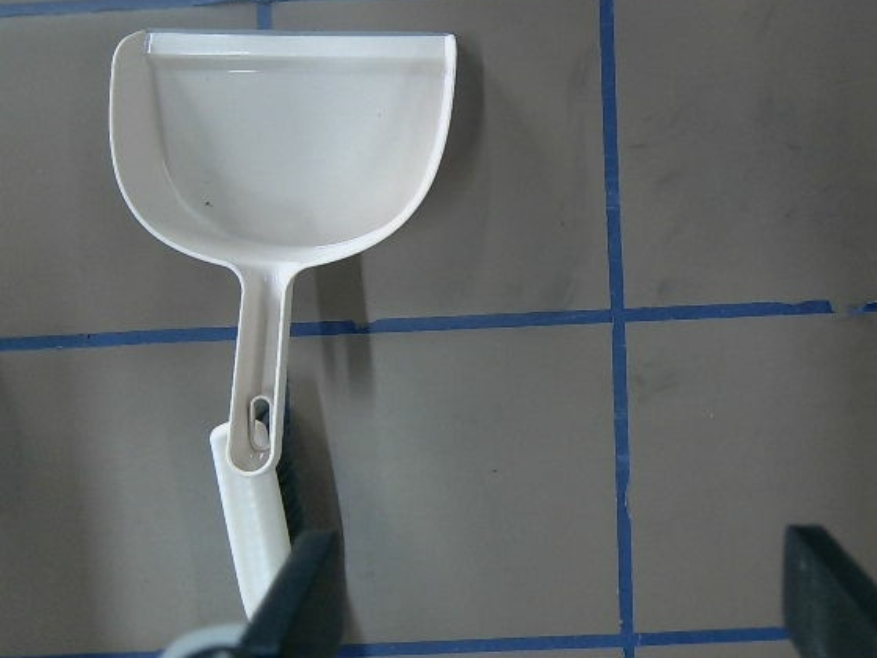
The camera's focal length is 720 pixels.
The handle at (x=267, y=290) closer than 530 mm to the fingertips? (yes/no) Yes
